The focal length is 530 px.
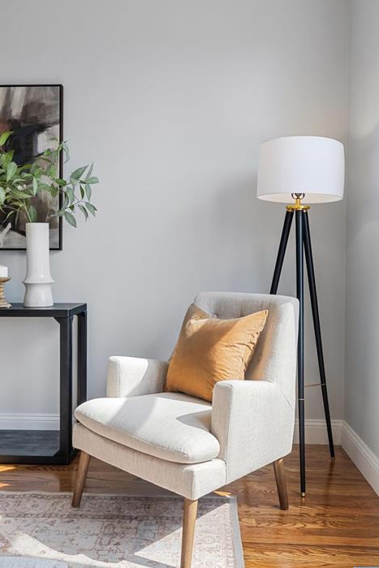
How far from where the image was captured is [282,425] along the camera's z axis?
2.10m

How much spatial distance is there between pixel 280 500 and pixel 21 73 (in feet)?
8.60

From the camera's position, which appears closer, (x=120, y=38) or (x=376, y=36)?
(x=376, y=36)

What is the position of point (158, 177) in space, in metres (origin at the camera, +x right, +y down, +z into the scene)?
(-0.17, -0.60, 2.99)

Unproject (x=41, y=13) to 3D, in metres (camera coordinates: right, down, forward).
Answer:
(-0.84, -1.54, 2.99)

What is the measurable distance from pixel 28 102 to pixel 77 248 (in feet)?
2.86

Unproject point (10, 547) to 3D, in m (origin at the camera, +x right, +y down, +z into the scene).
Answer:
(-0.62, 0.92, 1.86)

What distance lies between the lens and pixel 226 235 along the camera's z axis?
117 inches

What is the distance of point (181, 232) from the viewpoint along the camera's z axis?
9.80ft

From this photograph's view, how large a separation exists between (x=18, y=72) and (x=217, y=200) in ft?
4.44

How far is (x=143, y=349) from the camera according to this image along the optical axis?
303cm

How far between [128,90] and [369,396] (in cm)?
208

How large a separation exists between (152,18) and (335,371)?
2.24 m

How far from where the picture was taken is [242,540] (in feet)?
6.34

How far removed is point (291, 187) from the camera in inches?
90.3

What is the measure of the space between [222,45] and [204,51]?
4.1 inches

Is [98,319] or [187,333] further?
[98,319]

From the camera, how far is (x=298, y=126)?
9.64 ft

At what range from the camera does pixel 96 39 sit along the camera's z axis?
2.98 metres

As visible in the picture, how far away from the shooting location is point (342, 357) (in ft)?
9.75
